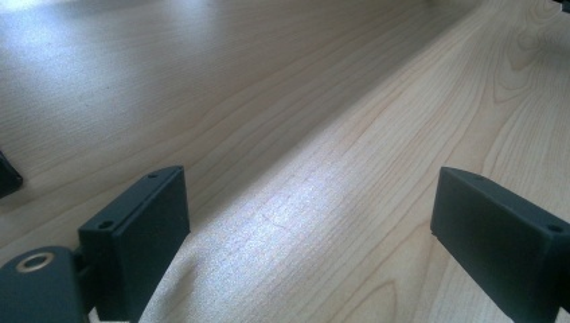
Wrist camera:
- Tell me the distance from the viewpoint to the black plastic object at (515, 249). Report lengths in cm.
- 6.7 cm
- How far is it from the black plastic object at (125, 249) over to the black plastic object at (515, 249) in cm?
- 9.0 cm
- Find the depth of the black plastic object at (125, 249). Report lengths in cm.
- 6.7 cm
